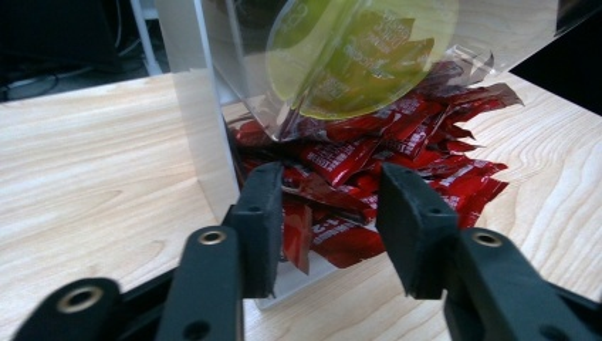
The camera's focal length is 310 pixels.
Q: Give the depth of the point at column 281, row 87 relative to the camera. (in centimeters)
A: About 8.7 centimeters.
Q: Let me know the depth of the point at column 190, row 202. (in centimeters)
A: It's roughly 24.2 centimeters from the lens.
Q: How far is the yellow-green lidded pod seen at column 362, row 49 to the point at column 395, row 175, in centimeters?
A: My estimate is 3.7 centimeters.
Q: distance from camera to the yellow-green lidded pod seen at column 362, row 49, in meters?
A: I'd say 0.082 meters.
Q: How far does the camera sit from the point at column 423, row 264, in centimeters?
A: 7.4 centimeters.
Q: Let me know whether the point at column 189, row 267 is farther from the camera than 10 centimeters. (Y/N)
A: N
